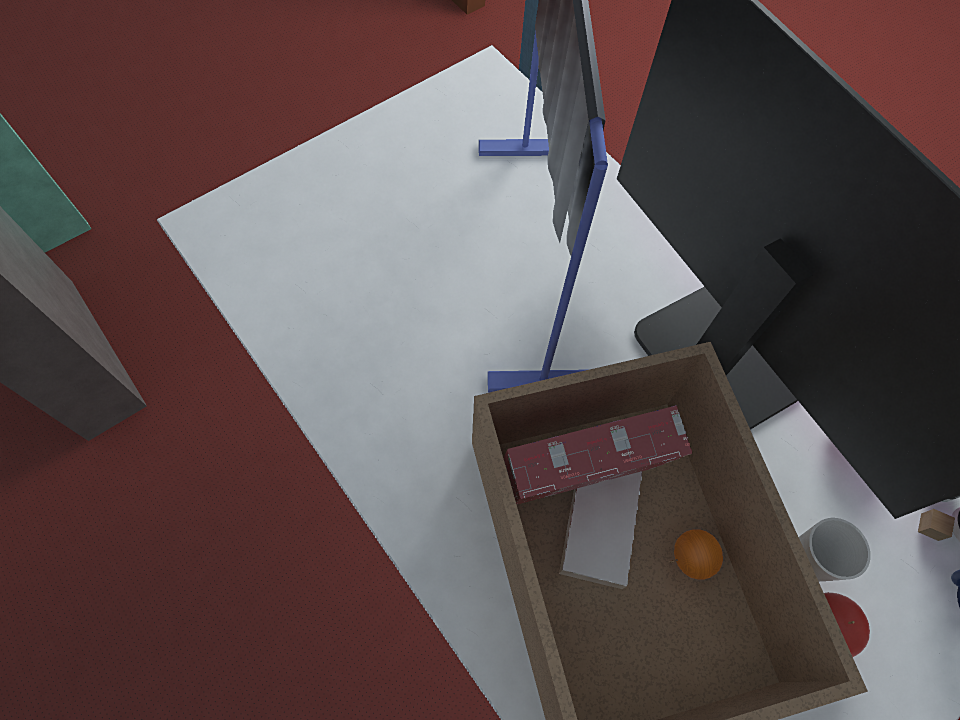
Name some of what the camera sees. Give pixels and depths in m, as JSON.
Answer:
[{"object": "cup", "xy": [836, 550], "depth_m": 0.853}, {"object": "box", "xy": [602, 531], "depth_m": 0.874}]

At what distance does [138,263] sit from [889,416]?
189.8 centimetres

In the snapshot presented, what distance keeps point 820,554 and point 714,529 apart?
5.22 inches

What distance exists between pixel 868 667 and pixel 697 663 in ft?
0.70

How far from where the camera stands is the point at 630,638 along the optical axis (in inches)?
33.42

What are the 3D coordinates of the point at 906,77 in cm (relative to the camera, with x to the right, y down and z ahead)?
(147.3, -97.6, 236.7)

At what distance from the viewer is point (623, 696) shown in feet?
2.69

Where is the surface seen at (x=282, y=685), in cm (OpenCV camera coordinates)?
(-43.3, 71.4, 150.2)

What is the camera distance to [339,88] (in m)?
2.27

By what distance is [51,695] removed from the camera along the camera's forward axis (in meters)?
1.48

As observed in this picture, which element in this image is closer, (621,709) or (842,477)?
(621,709)

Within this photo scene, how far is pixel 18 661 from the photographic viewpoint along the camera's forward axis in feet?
4.95

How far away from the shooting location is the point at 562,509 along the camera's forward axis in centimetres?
91.6

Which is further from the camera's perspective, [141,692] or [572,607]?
[141,692]

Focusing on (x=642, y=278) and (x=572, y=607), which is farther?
(x=642, y=278)

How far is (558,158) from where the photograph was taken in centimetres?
76.0

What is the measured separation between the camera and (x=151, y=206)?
2046 mm

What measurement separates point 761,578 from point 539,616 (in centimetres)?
30.0
